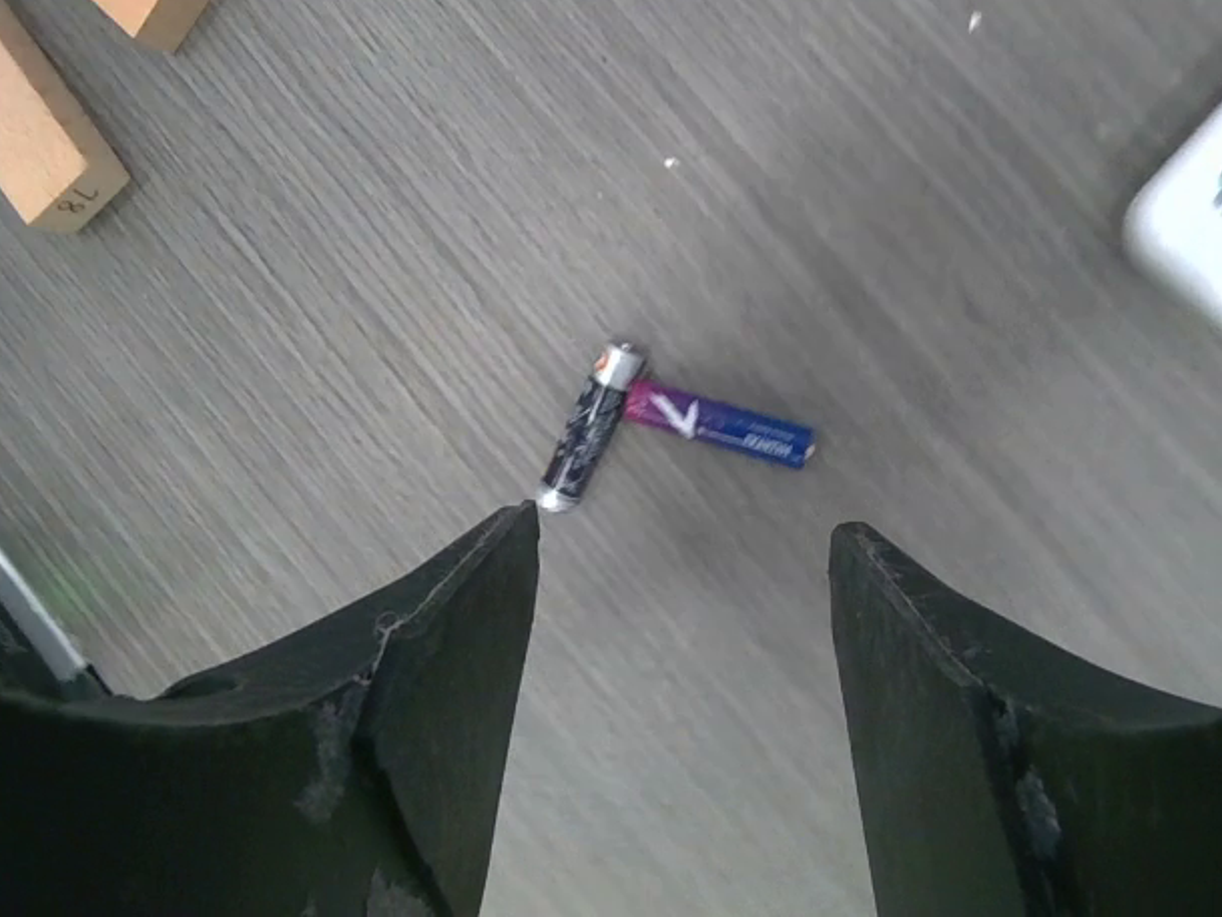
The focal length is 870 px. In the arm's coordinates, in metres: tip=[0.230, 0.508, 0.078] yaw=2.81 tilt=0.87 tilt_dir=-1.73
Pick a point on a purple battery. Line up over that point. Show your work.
Purple battery: at (671, 410)
Where the gripper would land: (732, 503)
Offset right in the image ~ -0.013 m
Offset up in the image ~ 0.021 m
Image right, in the arm's axes = (cos(yaw), sin(yaw)) = (cos(2.81), sin(2.81)) = (-0.946, 0.326)
Image up, in the arm's axes = (-sin(yaw), cos(yaw)) = (-0.326, -0.946)
Move = offset right * image right + offset up * image up = -0.013 * (-0.946, 0.326) + 0.021 * (-0.326, -0.946) = (0.005, -0.024) m
New position = tip + move = (0.230, 0.508) + (0.005, -0.024) = (0.235, 0.484) m
Length of the move = sqrt(0.005**2 + (-0.024)**2) = 0.025 m
Already lined up (within 0.02 m)? 0.025 >= 0.02, so no
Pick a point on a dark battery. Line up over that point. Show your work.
Dark battery: at (600, 404)
Where the gripper would land: (732, 503)
Offset right in the image ~ -0.029 m
Offset up in the image ~ 0.023 m
Image right, in the arm's axes = (cos(yaw), sin(yaw)) = (cos(2.81), sin(2.81)) = (-0.946, 0.326)
Image up, in the arm's axes = (-sin(yaw), cos(yaw)) = (-0.326, -0.946)
Move = offset right * image right + offset up * image up = -0.029 * (-0.946, 0.326) + 0.023 * (-0.326, -0.946) = (0.020, -0.031) m
New position = tip + move = (0.230, 0.508) + (0.020, -0.031) = (0.250, 0.477) m
Length of the move = sqrt(0.020**2 + (-0.031)**2) = 0.037 m
Already lined up (within 0.02 m)? 0.037 >= 0.02, so no
